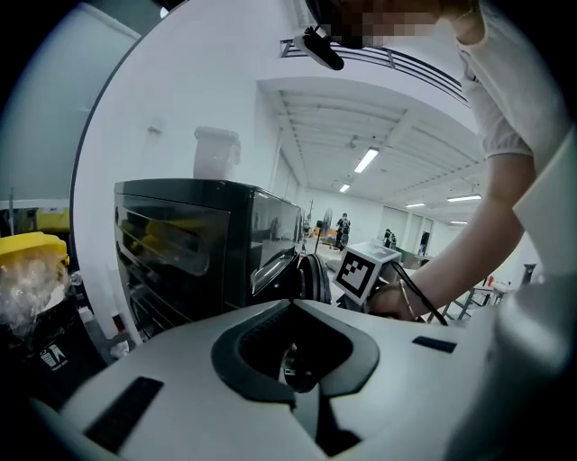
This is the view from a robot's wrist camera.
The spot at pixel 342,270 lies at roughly 21 centimetres from the camera.
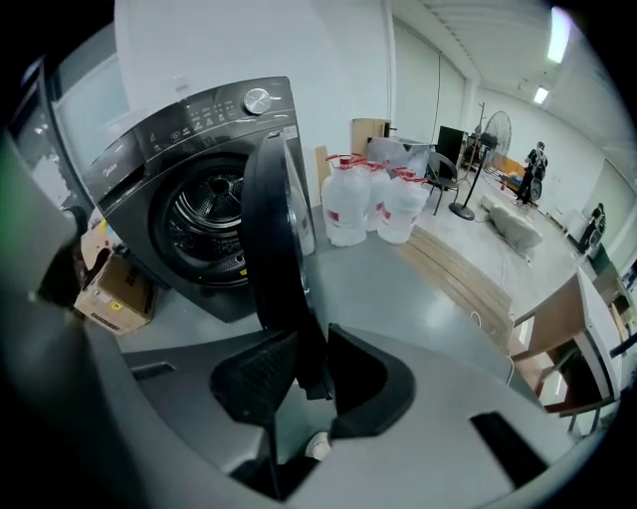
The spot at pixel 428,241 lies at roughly 115 centimetres from the camera.
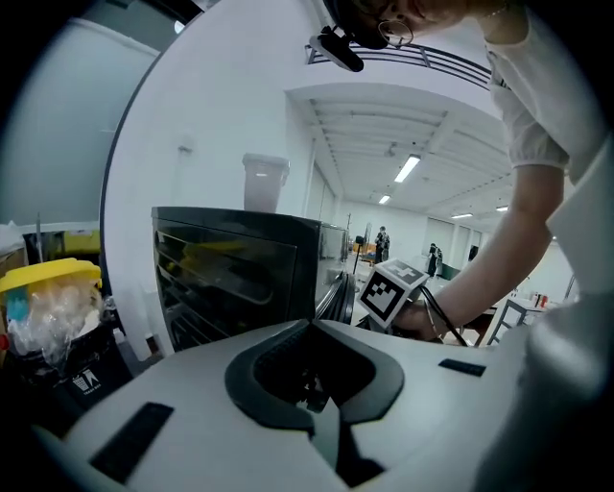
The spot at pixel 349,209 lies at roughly 552 centimetres from the camera.
